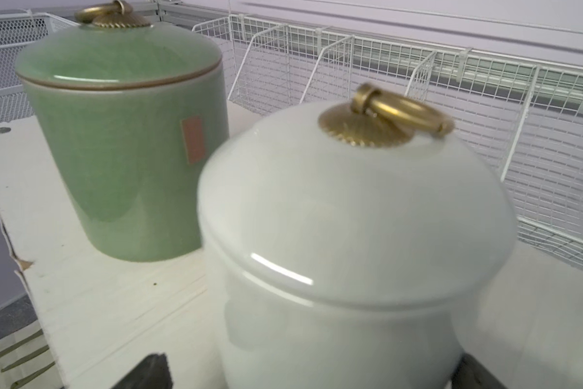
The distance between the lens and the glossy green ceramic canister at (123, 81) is 11.4 centimeters.
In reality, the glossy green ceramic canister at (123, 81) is 7.5 centimeters wide.
